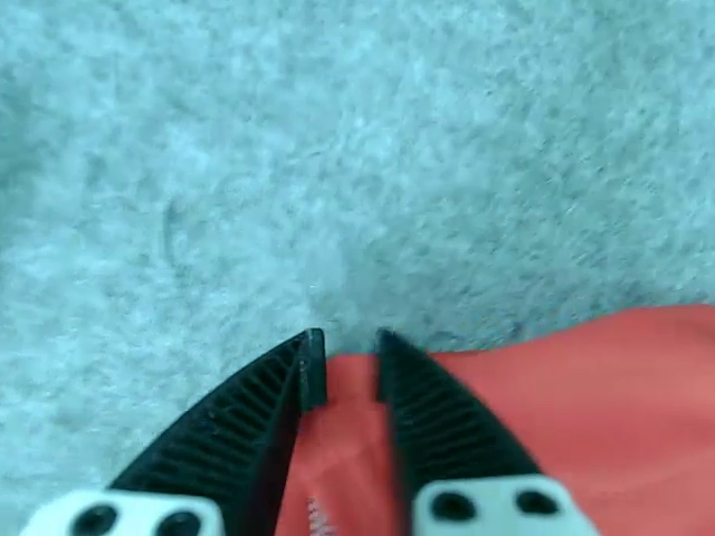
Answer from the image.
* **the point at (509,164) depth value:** 0.16 metres.
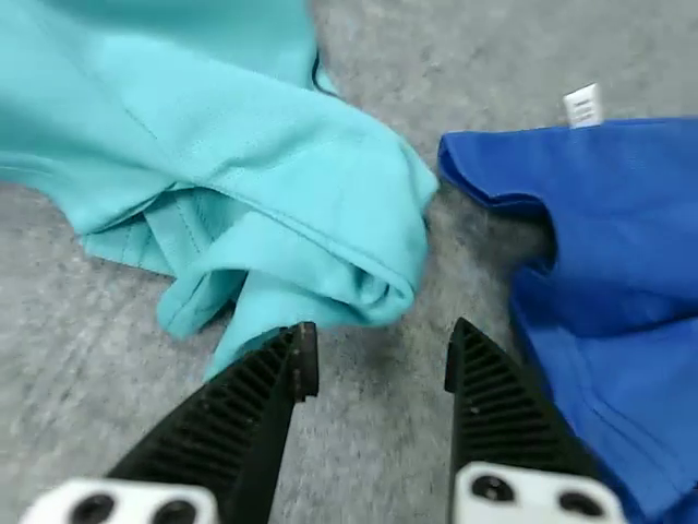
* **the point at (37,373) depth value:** 0.19 metres.
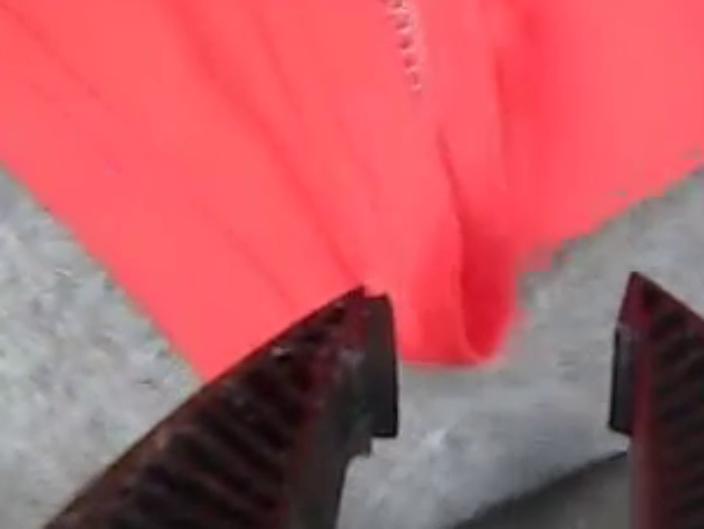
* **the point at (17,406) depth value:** 0.18 metres.
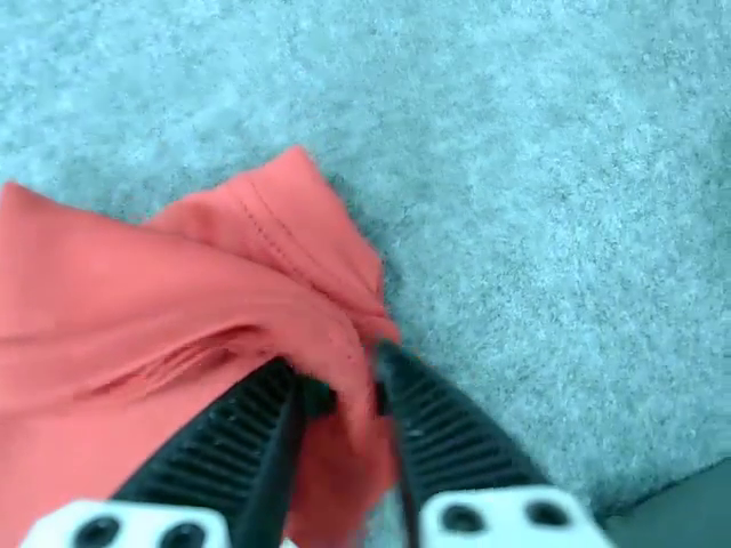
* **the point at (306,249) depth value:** 0.15 metres.
